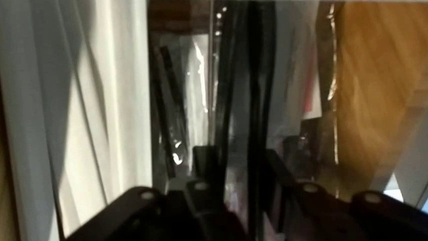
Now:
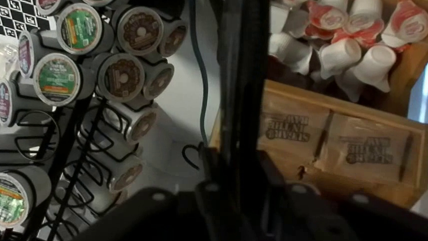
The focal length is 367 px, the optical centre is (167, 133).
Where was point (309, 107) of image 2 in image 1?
out of view
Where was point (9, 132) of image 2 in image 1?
out of view
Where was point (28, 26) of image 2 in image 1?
out of view
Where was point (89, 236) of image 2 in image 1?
on the gripper
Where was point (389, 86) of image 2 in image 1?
out of view
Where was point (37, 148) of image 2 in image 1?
out of view
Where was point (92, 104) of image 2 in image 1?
out of view
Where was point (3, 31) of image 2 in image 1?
out of view
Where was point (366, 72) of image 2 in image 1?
out of view
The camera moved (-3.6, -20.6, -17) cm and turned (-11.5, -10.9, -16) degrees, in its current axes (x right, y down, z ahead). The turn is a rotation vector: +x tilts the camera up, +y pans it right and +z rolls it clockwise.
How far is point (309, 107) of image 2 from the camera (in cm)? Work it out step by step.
Match in image 1: out of view, so can't triangulate
Depth ≈ 31.7 cm
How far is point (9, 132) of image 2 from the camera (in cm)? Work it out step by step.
Match in image 1: out of view, so can't triangulate
Depth ≈ 38.6 cm
